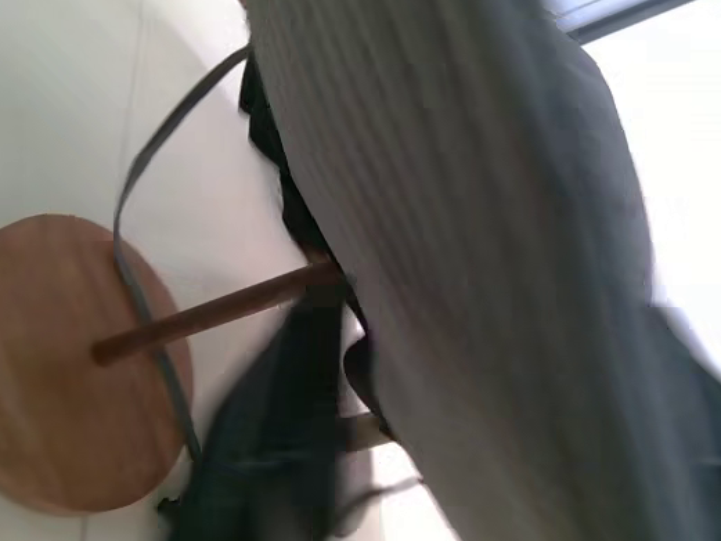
The range from the camera to the spot at pixel 327,378 is 7.6 centimetres.
The photo places the spot at pixel 519,180 at a depth of 6.3 centimetres.
From the viewpoint, the spot at pixel 67,480 is farther than the spot at pixel 595,451 by approximately 16.3 centimetres.
In this photo, of the spot at pixel 505,147 and the spot at pixel 8,299, the one closer to the camera is the spot at pixel 505,147.
The distance from the camera to the spot at pixel 224,305 is 25.6 centimetres.
